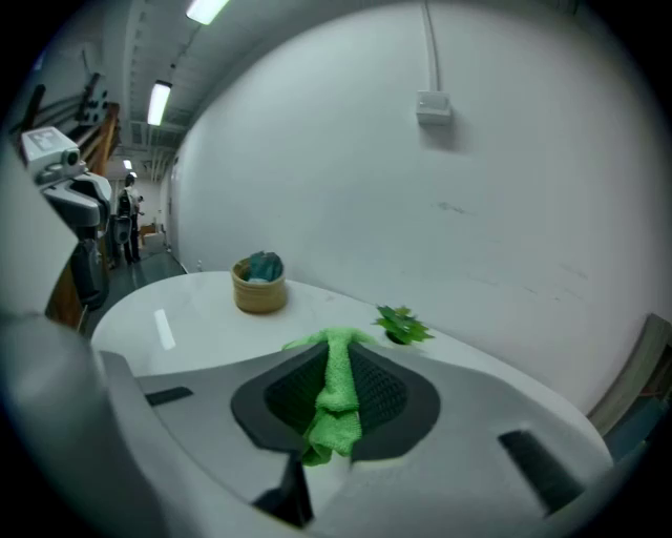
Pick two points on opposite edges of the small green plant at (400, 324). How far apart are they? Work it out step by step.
Actual size ≈ 9.2 cm
Edges: (381, 305), (418, 342)
Size in the image = sqrt((418 - 381)^2 + (342 - 305)^2) = 52 px
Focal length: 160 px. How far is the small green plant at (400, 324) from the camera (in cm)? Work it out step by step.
Depth = focal length * actual size / size in the image = 160 * 9.2 / 52 = 28.3 cm
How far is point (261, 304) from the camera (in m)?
0.33
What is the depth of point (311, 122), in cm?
46.8
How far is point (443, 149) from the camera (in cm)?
30.3
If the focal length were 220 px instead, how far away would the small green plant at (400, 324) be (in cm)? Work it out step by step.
Depth = focal length * actual size / size in the image = 220 * 9.2 / 52 = 38.9 cm
